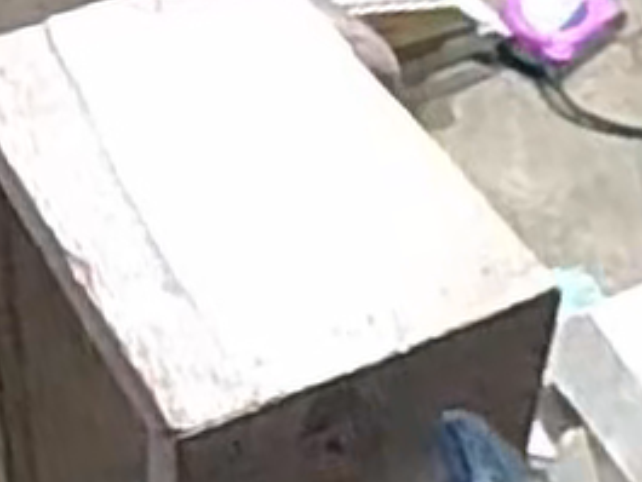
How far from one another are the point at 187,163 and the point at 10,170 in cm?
4.6

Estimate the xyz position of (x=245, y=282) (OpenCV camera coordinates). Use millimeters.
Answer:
(-18, 10, 438)

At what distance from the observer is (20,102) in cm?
48.1

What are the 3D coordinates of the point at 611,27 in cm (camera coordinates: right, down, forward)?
(19.6, -14.5, 124.6)

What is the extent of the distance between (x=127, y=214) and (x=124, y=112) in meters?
0.045

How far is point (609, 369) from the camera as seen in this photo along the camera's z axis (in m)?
0.880

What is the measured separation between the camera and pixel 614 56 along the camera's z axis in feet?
4.067

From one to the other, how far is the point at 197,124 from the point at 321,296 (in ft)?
0.232

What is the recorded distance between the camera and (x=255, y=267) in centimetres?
44.1

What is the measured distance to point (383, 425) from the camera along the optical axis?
1.461 feet

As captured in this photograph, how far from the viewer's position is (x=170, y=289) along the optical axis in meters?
0.435

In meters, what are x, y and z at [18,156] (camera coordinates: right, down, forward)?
(-0.079, -0.022, 0.466)

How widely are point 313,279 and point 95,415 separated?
188 mm

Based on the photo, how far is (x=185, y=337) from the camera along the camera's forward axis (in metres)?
0.424

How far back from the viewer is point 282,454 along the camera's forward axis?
42.6cm

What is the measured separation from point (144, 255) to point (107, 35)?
88 mm

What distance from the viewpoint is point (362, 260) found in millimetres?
443

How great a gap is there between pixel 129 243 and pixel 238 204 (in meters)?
0.031
